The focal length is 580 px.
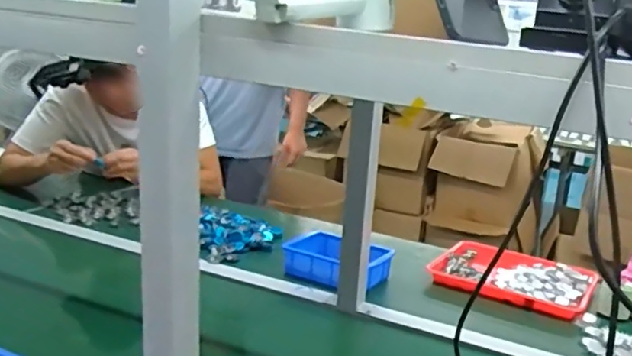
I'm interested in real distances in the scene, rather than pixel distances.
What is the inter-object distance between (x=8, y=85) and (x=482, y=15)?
224.8cm

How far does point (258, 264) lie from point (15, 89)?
1.65 m

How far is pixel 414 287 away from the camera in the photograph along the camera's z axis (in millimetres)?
1310

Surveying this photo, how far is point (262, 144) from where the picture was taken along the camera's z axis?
8.081 ft

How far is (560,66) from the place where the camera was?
0.45 meters

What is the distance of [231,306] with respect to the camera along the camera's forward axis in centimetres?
115.6

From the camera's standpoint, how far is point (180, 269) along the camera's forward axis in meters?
0.65

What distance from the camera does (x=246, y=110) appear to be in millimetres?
2299

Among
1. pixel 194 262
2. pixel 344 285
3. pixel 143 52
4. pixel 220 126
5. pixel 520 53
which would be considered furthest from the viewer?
pixel 220 126

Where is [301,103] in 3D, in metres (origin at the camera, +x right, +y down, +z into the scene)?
(-0.040, -0.279, 2.258)

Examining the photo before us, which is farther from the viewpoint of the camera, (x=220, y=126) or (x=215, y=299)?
(x=220, y=126)

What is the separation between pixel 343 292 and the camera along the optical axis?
3.525 ft

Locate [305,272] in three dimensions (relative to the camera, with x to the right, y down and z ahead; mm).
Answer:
(-15, 195, 1204)

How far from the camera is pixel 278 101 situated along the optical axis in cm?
238.0

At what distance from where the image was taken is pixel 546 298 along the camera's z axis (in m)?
1.14

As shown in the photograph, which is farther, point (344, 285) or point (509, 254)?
point (509, 254)

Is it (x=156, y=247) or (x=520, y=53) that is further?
(x=156, y=247)

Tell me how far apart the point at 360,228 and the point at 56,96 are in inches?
43.88

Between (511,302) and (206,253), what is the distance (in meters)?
0.66

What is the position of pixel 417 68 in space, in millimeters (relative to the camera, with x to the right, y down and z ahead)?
(87, -92, 482)

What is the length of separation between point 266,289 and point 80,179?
90.5cm

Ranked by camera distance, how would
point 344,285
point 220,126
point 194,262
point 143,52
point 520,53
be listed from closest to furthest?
1. point 520,53
2. point 143,52
3. point 194,262
4. point 344,285
5. point 220,126

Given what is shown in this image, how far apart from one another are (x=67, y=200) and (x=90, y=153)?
13.3 centimetres
